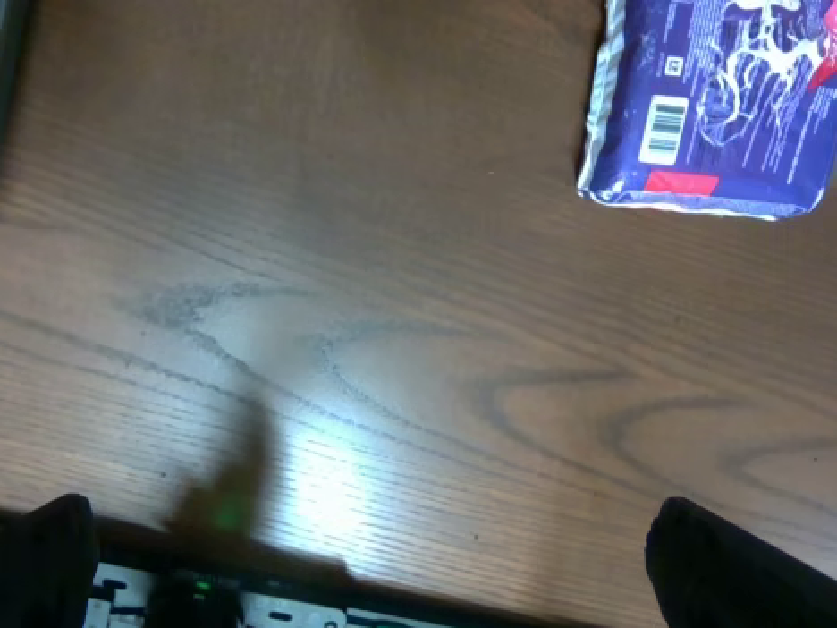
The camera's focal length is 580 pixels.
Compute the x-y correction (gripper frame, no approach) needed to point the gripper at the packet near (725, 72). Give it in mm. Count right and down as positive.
(185, -58)
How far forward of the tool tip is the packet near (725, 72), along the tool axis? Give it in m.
0.255
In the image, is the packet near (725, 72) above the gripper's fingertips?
yes
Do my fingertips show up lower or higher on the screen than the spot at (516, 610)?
higher
